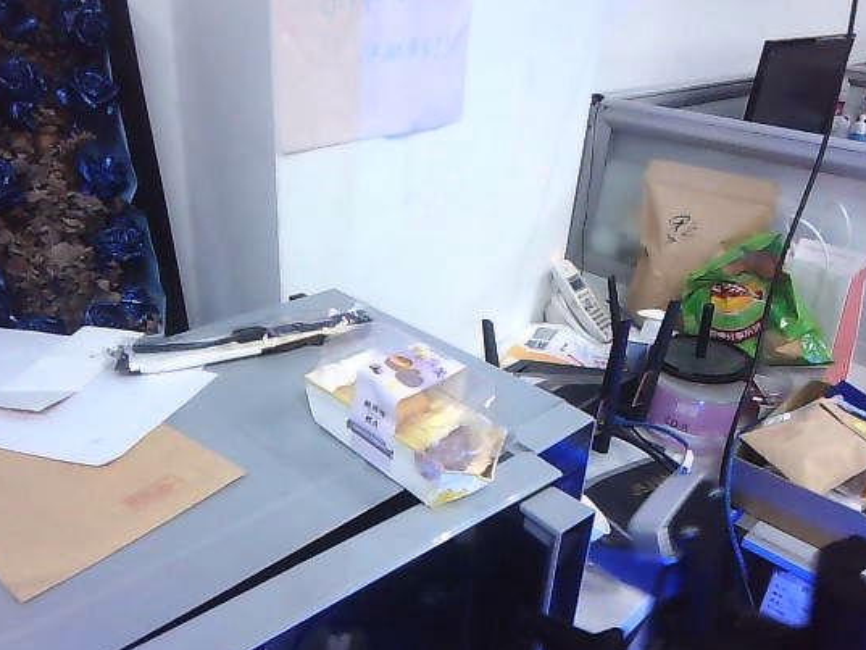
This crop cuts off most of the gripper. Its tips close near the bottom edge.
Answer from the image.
Operator: So is the microwave seen at (204, 525) left of the fingers, or right of them? Return JSON.
Robot: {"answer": "left"}
Operator: find the forward offset of the microwave seen at (204, 525) from the fingertips along the gripper's pointing direction
Measure in millimetres. Return JSON.
Robot: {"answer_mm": 256}
